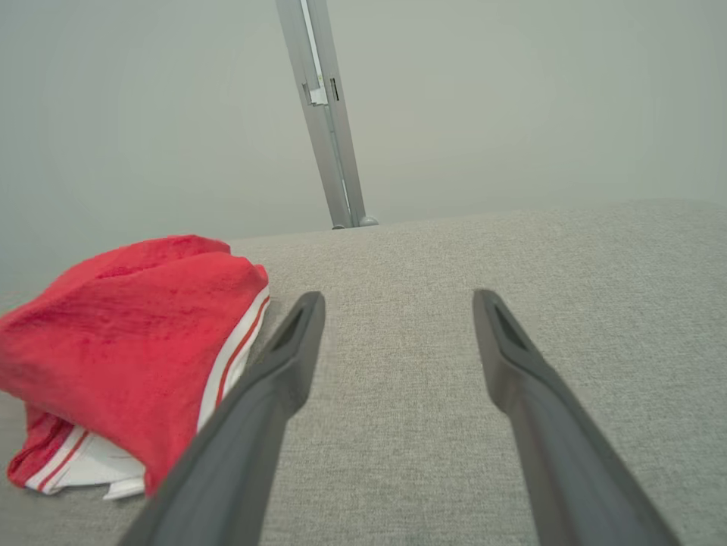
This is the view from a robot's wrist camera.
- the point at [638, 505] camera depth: 5.1 cm
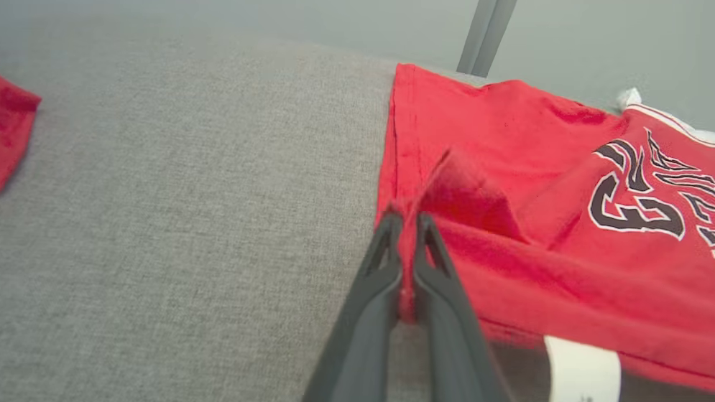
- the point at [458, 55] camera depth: 66.7 cm
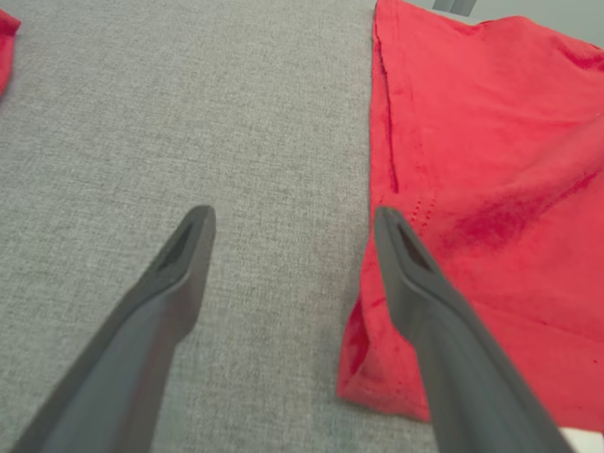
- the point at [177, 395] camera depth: 12.5 cm
